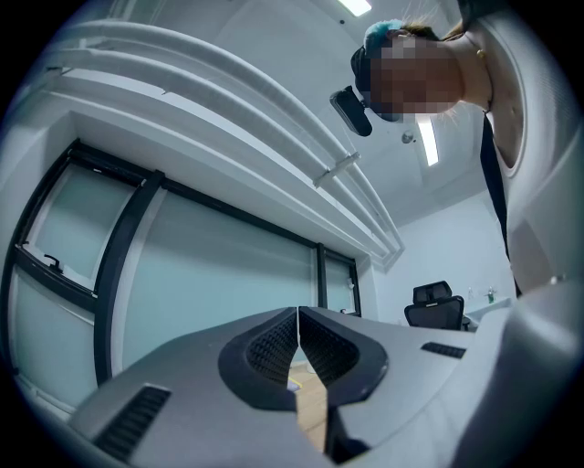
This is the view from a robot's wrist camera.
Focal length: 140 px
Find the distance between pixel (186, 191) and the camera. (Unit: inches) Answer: Close to 31.5 in.
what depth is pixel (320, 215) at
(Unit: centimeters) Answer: Approximately 135.4 cm.
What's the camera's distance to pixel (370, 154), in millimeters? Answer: It's 1879 mm away.
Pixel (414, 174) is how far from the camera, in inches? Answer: About 80.1 in.
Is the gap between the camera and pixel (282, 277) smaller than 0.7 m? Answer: nope
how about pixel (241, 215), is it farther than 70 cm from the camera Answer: yep
